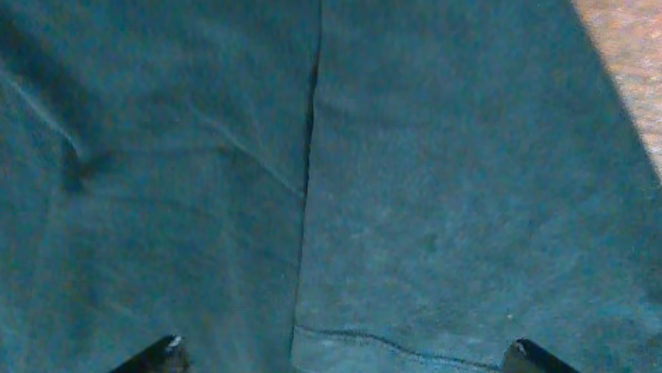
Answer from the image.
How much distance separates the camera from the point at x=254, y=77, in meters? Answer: 0.188 m, roughly.
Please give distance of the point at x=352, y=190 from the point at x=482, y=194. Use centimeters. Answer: About 5.2 cm apart.
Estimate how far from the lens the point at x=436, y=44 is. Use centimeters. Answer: I'd estimate 16.6 cm.
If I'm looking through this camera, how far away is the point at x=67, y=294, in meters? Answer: Approximately 0.247 m.
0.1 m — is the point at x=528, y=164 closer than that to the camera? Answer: No
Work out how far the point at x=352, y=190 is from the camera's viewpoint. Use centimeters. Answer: 19.0 cm or so.
